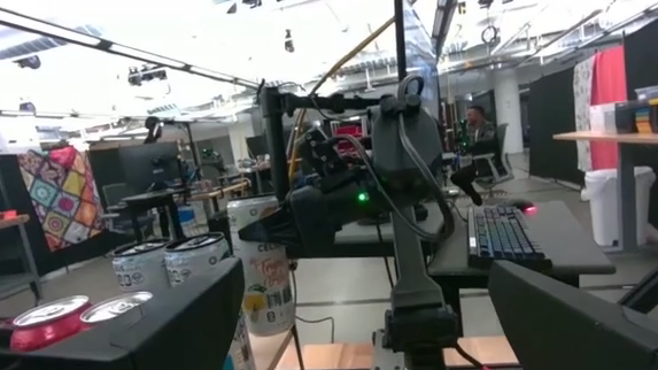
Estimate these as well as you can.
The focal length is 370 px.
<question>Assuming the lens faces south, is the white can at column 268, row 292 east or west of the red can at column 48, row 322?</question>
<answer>west</answer>
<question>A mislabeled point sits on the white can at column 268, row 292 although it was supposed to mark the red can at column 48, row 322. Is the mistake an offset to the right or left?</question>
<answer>right</answer>
